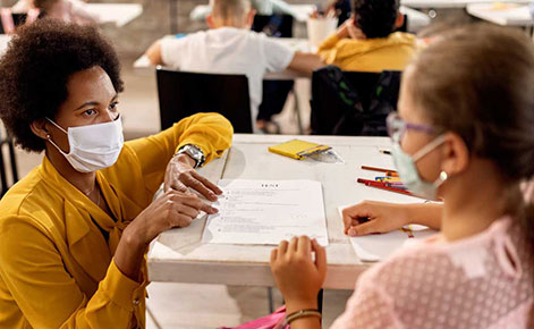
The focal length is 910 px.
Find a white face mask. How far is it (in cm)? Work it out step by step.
Pixel: (93, 145)
Opposite edges: (59, 151), (124, 138)
Span in pixels = sqrt((124 - 59)**2 + (151 - 138)**2) = 66 px
Actual span ~ 12.5 cm
Depth = focal length * actual span / span in pixels = 910 * 12.5 / 66 = 172.3 cm
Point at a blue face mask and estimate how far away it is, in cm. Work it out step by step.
Pixel: (413, 173)
Opposite edges: (397, 141), (433, 200)
Span in pixels = sqrt((433 - 397)**2 + (200 - 141)**2) = 69 px
Actual span ~ 10.1 cm
Depth = focal length * actual span / span in pixels = 910 * 10.1 / 69 = 133.2 cm
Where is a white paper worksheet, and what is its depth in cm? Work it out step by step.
Pixel: (267, 212)
Opposite edges: (208, 218), (323, 208)
Span in pixels = sqrt((323 - 208)**2 + (218 - 208)**2) = 115 px
Actual span ~ 20.6 cm
Depth = focal length * actual span / span in pixels = 910 * 20.6 / 115 = 163.0 cm
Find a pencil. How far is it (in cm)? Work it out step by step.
Pixel: (383, 186)
Opposite edges: (357, 179), (415, 195)
Span in pixels = sqrt((415 - 357)**2 + (195 - 179)**2) = 60 px
Actual span ~ 11.4 cm
Depth = focal length * actual span / span in pixels = 910 * 11.4 / 60 = 172.9 cm
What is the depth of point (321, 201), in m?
1.66
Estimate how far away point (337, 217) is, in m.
1.60
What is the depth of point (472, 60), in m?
1.20
